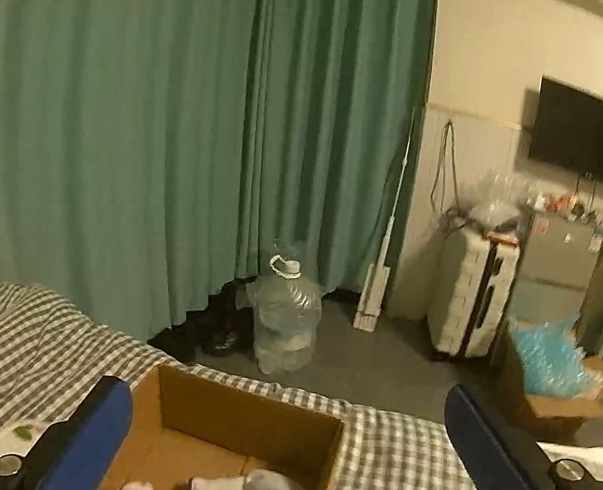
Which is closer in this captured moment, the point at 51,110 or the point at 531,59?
the point at 51,110

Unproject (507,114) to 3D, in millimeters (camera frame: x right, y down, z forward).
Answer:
(1031, -664, 1773)

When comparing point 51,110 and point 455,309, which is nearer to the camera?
point 51,110

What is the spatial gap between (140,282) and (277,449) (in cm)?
114.6

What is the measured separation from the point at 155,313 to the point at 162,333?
0.141 m

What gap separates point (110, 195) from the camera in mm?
1163

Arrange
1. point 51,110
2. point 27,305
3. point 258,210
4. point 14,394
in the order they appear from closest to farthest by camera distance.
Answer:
point 14,394, point 27,305, point 51,110, point 258,210

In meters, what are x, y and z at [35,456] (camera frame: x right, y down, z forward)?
(-0.055, 0.043, 0.062)

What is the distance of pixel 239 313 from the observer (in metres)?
1.947

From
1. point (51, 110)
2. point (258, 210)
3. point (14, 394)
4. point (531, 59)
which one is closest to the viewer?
point (14, 394)

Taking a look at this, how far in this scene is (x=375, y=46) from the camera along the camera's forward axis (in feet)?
6.205

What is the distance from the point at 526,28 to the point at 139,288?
2.157m

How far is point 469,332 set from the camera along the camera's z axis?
173.0 cm

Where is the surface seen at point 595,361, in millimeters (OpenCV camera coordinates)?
(1379, 519, 1472)

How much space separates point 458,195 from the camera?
1.957 m

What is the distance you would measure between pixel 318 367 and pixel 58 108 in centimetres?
141.8

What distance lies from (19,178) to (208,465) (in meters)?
0.803

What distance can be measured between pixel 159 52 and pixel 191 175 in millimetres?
564

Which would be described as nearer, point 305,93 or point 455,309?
point 455,309

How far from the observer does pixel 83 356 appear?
1.854 ft

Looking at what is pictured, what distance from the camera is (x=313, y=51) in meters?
1.971

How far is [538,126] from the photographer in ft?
5.584

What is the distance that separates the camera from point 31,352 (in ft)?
1.759
